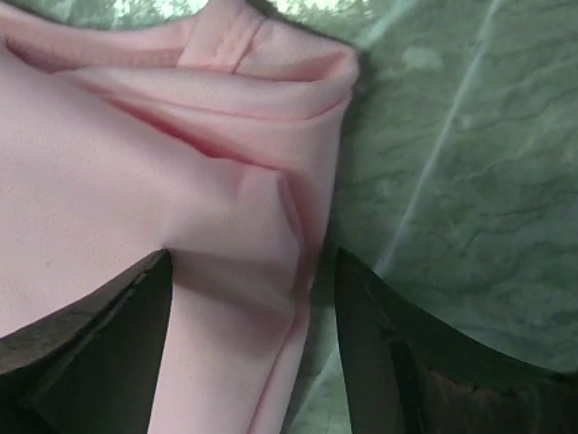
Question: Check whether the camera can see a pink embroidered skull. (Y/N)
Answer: N

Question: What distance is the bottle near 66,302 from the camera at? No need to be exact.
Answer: I can't spot any bottle.

